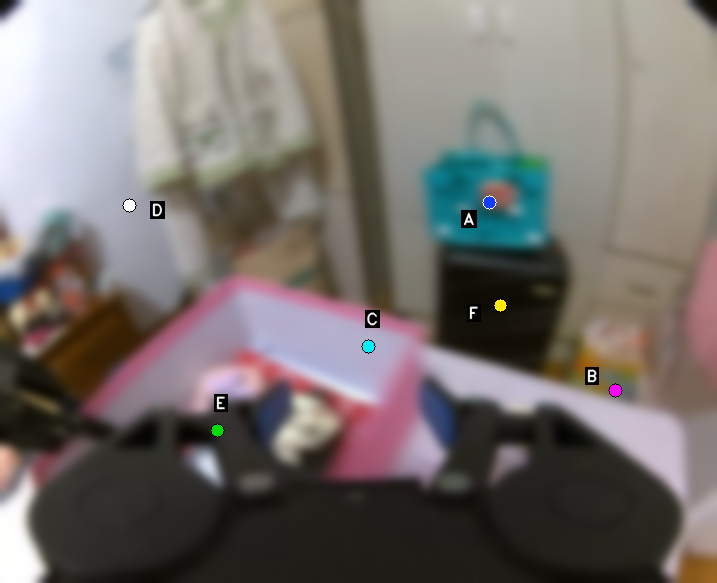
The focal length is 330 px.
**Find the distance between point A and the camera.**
68.7 centimeters

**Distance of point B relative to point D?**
206.1 centimeters

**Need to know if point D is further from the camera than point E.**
yes

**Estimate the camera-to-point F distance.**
80.4 centimeters

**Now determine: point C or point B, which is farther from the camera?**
point B

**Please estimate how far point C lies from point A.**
57.3 centimeters

